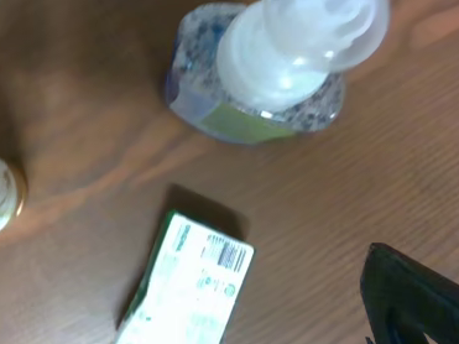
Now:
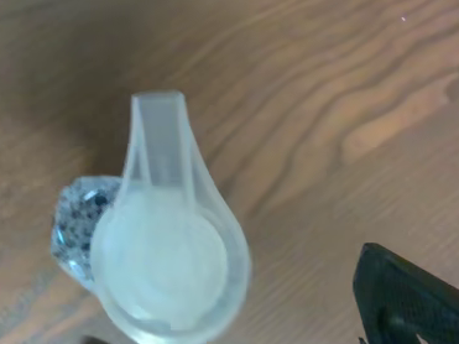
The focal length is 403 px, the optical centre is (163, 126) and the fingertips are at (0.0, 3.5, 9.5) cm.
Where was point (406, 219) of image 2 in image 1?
out of view
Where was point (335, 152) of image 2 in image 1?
[404, 39]
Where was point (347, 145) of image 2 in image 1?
[415, 33]
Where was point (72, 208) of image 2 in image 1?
[196, 32]
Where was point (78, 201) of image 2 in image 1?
[199, 26]
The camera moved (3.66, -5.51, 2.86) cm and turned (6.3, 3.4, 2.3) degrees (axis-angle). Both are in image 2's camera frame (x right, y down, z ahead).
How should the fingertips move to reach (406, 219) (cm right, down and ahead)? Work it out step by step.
Same point in image 1: out of view, so can't triangulate
Depth ~ 27.0 cm
Right of the camera ~ 16.5 cm
Down from the camera ~ 6.3 cm
Offset = (right, down, depth) - fingertips = (16.5, 6.3, 27.0) - (0.0, 3.5, 9.5) = (16.5, 2.8, 17.5) cm
Would closing now pinch that exact spot? no
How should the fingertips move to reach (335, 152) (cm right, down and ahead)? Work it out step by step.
Same point in image 1: (404, 39)
Lens distortion: small
Corrected for the turn = (404, 39) rotated by (-6.3, -3.4, -2.3) degrees = (366, 78)
Parallax in y = 78 - 152 = -74 px
Pixels from centre = 78 - 126 = -48 px
Depth = (focal length * move down - pixels from centre * move ahead) / parallax = (403 * (-5.51) - (-48) * 2.86) / (-74) = (-2220.53 - (-137.28)) / (-74) = -2083.25 / (-74) = 28.2 cm
Right of the camera = (x - centre x) * depth / focal length = (335 - 163) * 28.2 / 403 = 12.0 cm
Down from the camera = (y - centre y) * depth / focal length = (152 - 126) * 28.2 / 403 = 1.8 cm
Offset = (right, down, depth) - fingertips = (12.0, 1.8, 28.2) - (0.0, 3.5, 9.5) = (12.0, -1.7, 18.7) cm
Would closing now pinch that exact spot? no
